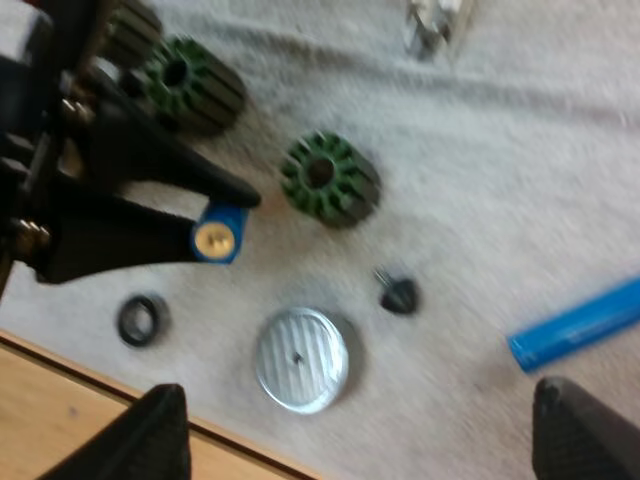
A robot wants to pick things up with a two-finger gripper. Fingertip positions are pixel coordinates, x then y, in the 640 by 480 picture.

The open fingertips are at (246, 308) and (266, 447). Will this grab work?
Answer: No

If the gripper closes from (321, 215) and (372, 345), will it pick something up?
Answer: No

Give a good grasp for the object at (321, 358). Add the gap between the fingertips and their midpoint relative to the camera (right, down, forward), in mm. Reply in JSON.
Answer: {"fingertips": [[303, 287], [326, 429]], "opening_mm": 71, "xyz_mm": [-7, 54, 305]}

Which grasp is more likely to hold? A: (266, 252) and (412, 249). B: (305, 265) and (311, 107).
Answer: B

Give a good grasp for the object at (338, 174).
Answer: [[306, 238], [370, 133]]

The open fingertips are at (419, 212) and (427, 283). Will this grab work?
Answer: No

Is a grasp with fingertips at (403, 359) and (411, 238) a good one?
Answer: Yes

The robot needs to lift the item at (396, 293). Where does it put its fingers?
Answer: [[396, 337], [406, 259]]

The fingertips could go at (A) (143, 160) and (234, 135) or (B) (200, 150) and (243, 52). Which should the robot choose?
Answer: B

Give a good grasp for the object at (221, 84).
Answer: [[176, 142], [235, 45]]

